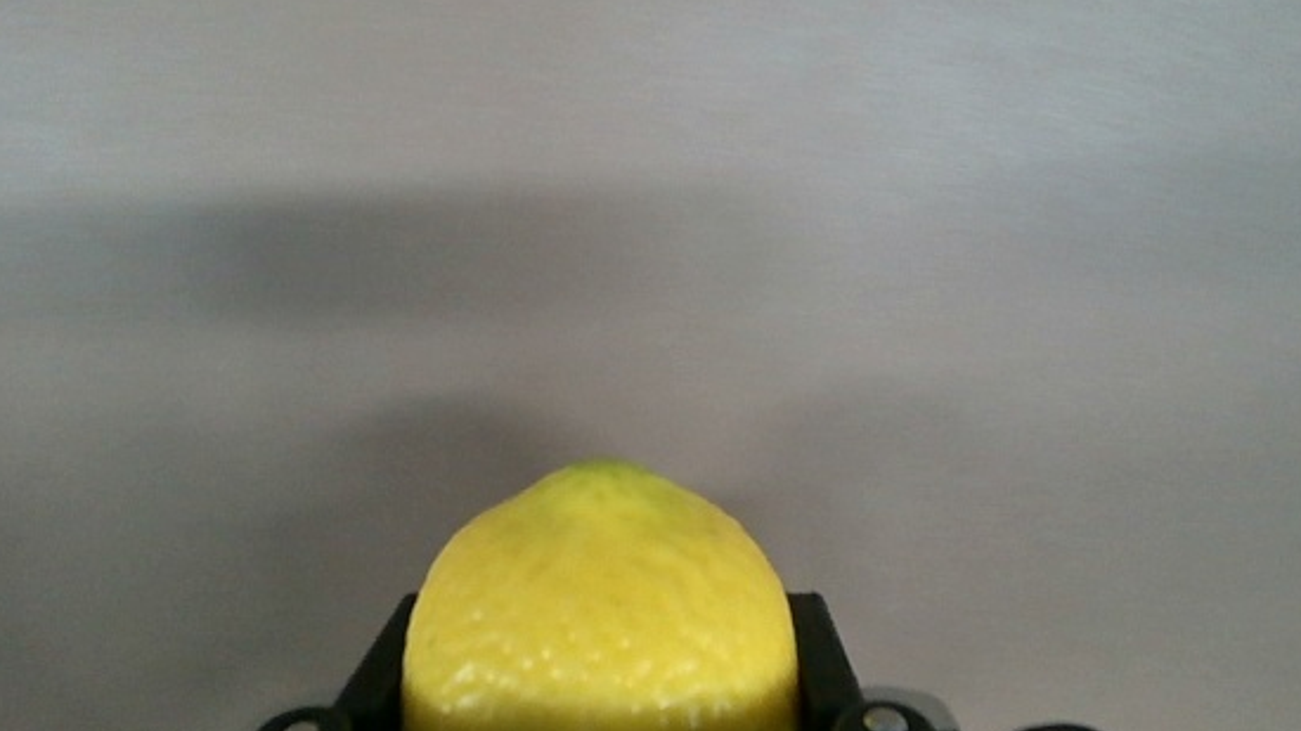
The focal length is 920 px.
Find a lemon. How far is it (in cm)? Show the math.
Location: (599, 670)
Opposite edges: (405, 660), (795, 660)
Size in pixels = 795 - 405 = 390 px
True size ≈ 5.5 cm
Distance = focal length * true size / size in pixels = 920 * 5.5 / 390 = 13.0 cm
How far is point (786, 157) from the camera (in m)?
0.215
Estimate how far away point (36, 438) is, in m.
0.223
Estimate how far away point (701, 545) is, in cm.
13.6
